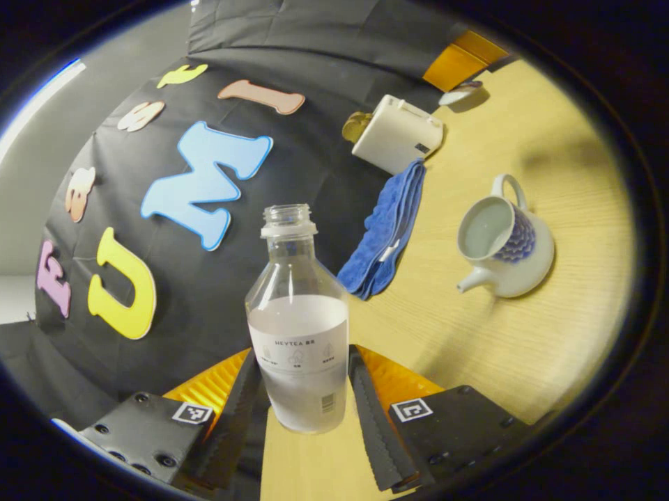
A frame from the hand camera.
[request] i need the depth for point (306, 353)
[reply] 0.099 m
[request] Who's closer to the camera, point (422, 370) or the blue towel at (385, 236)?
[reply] Point (422, 370)
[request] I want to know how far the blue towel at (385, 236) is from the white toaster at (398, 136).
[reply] 0.271 m
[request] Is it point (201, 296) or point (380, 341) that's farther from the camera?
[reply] Point (201, 296)
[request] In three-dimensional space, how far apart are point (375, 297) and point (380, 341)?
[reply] 0.124 m
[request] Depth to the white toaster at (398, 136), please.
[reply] 0.439 m
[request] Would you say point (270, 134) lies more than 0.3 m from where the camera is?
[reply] Yes
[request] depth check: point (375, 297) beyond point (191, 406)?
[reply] Yes
